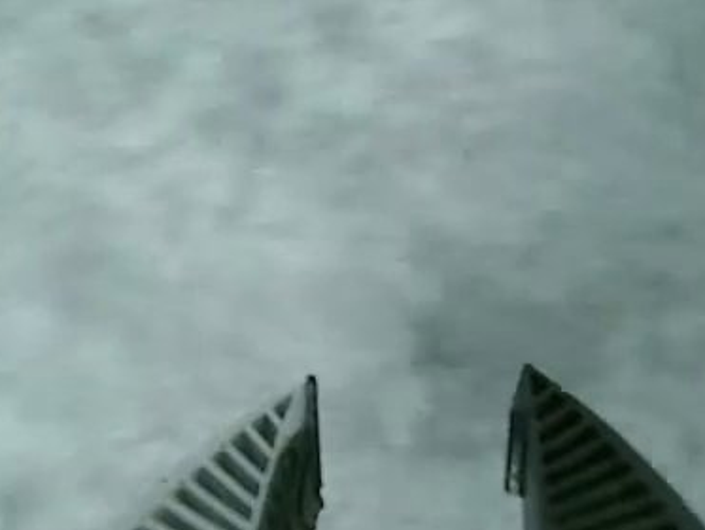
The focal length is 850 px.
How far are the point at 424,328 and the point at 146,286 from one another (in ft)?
0.166

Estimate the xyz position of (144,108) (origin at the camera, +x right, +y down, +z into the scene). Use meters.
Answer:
(-0.036, -0.027, 0.153)

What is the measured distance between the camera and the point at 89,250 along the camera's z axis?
15.6 centimetres

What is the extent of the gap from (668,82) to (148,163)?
95mm

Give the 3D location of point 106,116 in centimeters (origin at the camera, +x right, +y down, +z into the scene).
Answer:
(-4.3, -2.6, 15.4)

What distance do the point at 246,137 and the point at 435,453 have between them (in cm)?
6.7

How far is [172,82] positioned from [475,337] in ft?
0.231

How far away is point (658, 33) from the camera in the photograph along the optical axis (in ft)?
0.507

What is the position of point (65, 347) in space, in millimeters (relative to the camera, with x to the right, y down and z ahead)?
(-52, 15, 158)

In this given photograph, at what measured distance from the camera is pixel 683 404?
15.8 cm

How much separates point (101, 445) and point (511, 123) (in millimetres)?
95

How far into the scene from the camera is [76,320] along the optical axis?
0.517 ft

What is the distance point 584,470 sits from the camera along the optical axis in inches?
4.03

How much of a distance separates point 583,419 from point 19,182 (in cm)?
10.5

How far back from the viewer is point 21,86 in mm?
154

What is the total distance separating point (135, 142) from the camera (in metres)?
0.154

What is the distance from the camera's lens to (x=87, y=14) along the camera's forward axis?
153 mm

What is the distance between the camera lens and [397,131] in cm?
15.4
